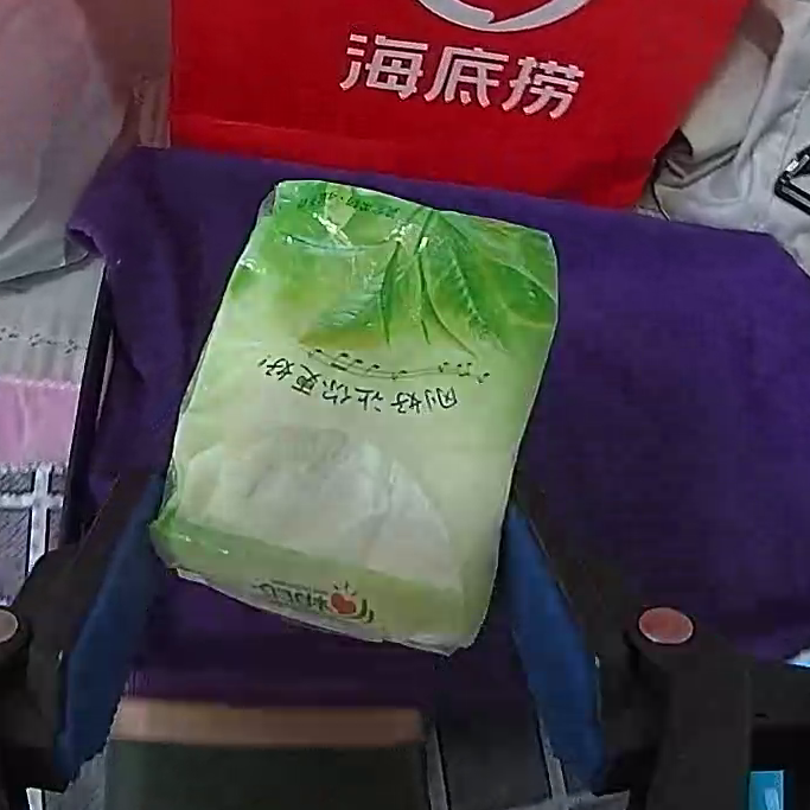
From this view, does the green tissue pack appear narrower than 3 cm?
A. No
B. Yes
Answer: A
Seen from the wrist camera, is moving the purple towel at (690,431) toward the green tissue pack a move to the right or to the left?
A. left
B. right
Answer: A
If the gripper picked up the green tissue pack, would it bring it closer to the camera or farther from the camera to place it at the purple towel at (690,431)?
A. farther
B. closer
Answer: A
